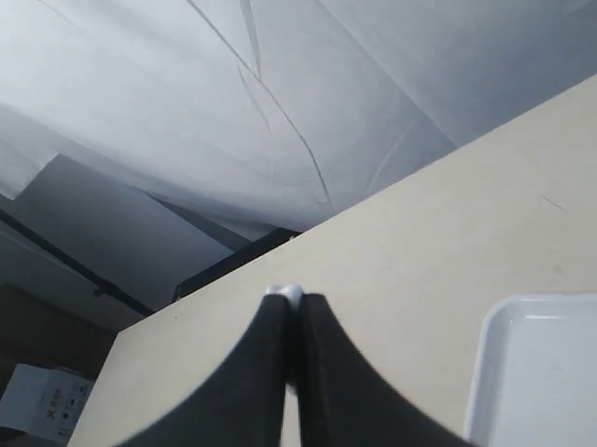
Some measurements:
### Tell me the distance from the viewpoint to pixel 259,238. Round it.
Around 1.34 metres.

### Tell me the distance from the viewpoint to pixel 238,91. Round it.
Around 0.73 metres.

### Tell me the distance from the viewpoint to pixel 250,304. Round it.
Around 0.72 metres.

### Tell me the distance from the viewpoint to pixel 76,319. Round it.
Around 2.06 metres.

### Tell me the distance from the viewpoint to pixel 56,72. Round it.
Around 0.76 metres.

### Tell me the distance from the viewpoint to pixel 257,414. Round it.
Around 0.07 metres.

